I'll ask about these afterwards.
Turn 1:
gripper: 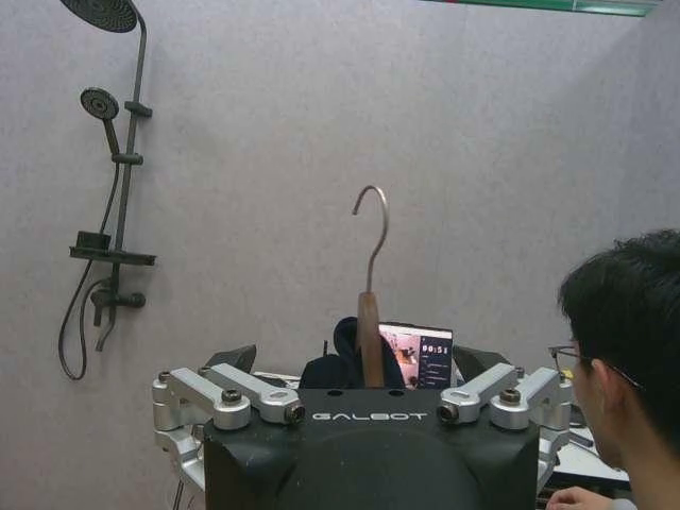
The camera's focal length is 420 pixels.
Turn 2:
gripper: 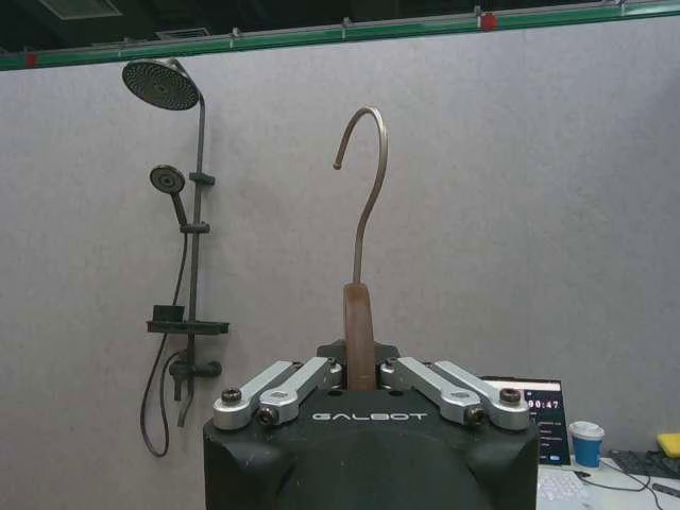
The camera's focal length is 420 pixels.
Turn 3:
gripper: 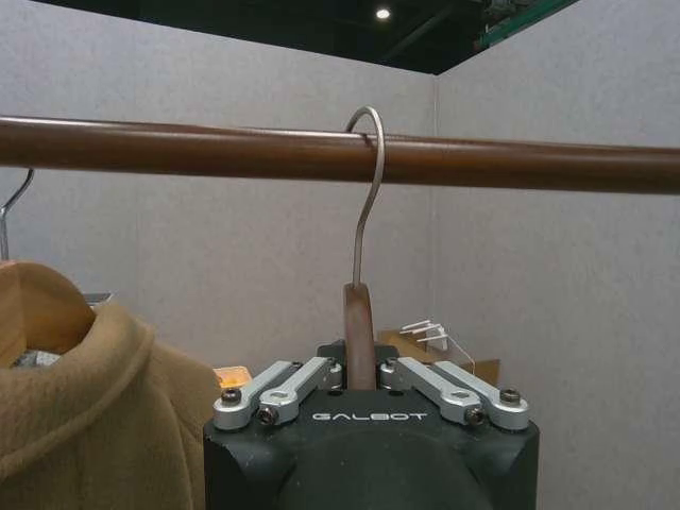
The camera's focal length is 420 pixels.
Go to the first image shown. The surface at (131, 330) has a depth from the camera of 1.61 m.
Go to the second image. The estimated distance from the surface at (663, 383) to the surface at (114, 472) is 1.99 m.
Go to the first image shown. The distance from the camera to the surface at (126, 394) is 1.61 m.
